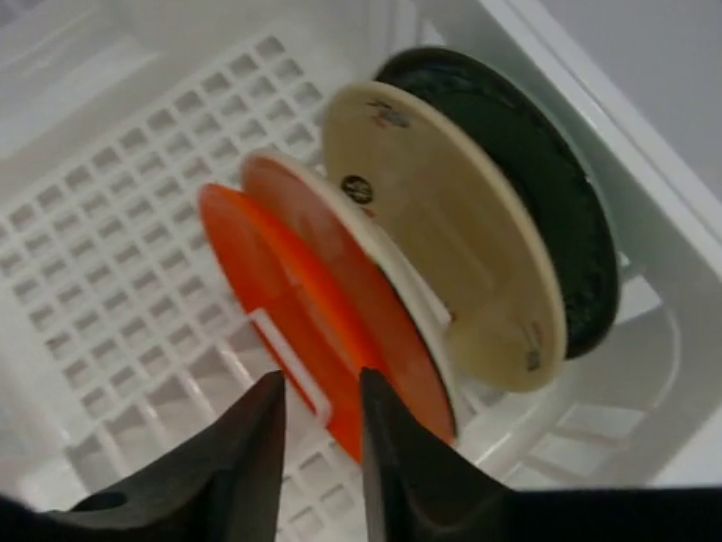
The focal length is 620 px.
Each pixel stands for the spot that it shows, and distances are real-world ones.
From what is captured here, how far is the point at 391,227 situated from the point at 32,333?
21.6 cm

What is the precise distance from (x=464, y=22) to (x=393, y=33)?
0.07 m

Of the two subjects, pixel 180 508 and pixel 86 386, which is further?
pixel 86 386

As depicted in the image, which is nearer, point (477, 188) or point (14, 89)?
point (477, 188)

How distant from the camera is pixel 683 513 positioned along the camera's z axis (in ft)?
0.11

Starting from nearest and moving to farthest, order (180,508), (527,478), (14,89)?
(180,508), (527,478), (14,89)

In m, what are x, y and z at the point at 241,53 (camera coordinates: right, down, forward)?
(-0.072, -0.130, 0.376)

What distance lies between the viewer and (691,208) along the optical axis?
20.8cm

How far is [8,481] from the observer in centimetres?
28.3

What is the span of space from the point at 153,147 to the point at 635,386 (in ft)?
0.96

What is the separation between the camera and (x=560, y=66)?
22.3cm

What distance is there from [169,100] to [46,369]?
0.17m

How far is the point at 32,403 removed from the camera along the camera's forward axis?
336mm

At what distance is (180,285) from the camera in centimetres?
35.2

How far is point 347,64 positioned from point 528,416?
0.22 metres

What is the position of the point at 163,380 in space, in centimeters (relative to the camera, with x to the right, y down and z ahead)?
(-11.1, 6.1, 34.0)

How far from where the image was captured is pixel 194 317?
0.35 m

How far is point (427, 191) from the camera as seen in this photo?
266mm

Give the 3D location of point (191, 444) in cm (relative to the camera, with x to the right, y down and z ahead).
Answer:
(-2.7, 2.8, 9.6)

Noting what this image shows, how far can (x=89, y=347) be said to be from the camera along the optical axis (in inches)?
13.57

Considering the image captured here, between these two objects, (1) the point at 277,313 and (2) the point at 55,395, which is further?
(2) the point at 55,395

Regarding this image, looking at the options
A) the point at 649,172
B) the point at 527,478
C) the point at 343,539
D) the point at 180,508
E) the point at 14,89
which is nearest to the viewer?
the point at 180,508

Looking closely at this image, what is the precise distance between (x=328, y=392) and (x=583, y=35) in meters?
0.27
